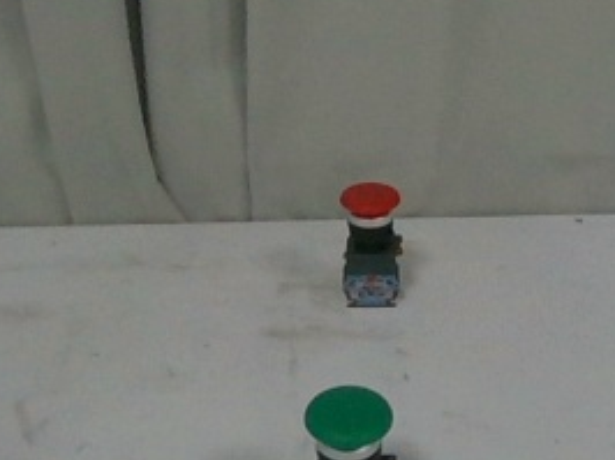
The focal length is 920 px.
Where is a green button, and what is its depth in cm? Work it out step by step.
Location: (345, 417)
Opposite edges: (306, 419), (391, 419)
Span in the image = 391 - 306 = 85 px
True span ≈ 3.7 cm
Depth = focal length × true span / span in the image = 920 × 3.7 / 85 = 40.0 cm
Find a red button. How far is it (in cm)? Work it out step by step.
Location: (366, 202)
Opposite edges: (341, 201), (398, 201)
Span in the image = 398 - 341 = 57 px
True span ≈ 3.6 cm
Depth = focal length × true span / span in the image = 920 × 3.6 / 57 = 58.1 cm
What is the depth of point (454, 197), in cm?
68.8
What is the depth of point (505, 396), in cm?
52.0
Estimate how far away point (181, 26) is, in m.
0.60
